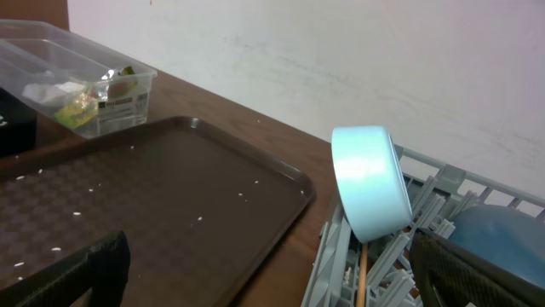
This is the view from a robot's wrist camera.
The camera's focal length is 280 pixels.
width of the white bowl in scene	54mm.
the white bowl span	100mm.
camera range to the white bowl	234mm.
